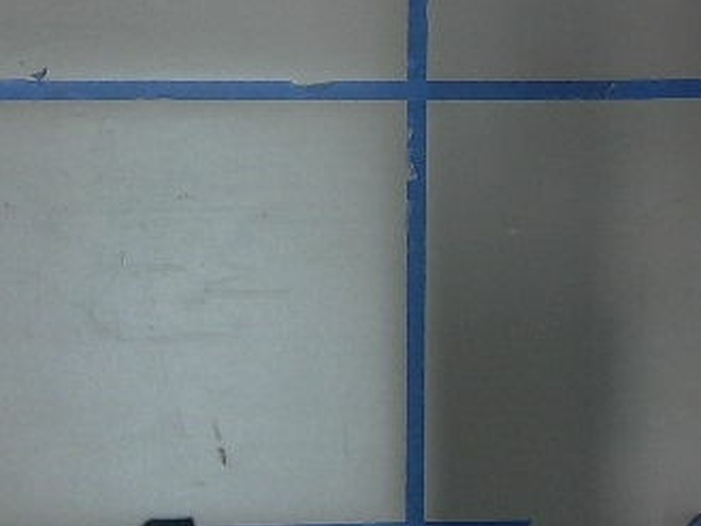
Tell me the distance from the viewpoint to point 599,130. 50.0 cm or so.
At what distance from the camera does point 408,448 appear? That's 53.8 cm.
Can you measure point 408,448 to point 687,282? It's about 17.4 cm.
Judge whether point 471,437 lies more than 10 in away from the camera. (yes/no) yes
